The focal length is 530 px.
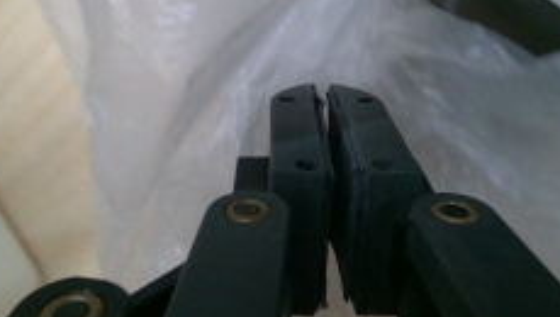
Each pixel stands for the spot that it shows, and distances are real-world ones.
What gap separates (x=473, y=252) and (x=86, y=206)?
0.326 ft

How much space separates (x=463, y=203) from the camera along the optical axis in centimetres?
7.6

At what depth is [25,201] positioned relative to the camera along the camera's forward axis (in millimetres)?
138

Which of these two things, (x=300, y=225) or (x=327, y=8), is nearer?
(x=300, y=225)

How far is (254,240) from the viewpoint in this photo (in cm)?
7.0

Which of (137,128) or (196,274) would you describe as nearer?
(196,274)

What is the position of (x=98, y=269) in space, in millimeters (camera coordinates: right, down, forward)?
(-45, 27, 132)

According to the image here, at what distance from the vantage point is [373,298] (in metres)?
0.08

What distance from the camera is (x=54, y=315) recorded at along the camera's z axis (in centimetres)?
6.1

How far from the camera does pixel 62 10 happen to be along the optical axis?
13.8 cm

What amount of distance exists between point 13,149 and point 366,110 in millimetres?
96

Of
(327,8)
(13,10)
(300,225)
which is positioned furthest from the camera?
(13,10)

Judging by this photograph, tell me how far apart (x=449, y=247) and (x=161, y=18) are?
0.10m

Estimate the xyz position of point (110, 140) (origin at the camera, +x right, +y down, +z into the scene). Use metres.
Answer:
(-0.043, -0.005, 0.134)

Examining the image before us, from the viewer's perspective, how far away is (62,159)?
13.6cm

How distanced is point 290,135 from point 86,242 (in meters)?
0.07

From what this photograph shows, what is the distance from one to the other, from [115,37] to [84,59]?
10 mm

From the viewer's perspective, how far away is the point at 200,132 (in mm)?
123

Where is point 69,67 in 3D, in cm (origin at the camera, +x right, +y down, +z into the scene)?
(-5.5, -2.4, 13.6)

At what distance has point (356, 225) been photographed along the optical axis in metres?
0.08

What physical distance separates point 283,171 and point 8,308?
7.7 centimetres

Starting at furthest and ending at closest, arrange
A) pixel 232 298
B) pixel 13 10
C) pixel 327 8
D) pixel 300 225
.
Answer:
pixel 13 10 → pixel 327 8 → pixel 300 225 → pixel 232 298

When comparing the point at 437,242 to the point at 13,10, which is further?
the point at 13,10
